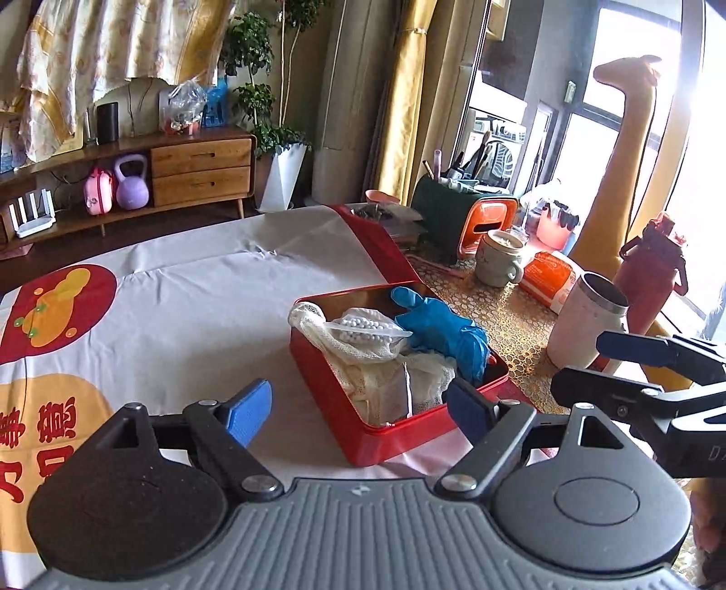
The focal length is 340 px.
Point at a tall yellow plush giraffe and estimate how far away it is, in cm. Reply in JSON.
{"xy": [603, 232], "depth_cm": 85.6}
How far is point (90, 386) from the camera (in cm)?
27.5
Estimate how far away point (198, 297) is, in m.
0.427
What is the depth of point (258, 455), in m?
0.270
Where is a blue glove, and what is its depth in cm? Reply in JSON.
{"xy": [437, 328], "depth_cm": 33.2}
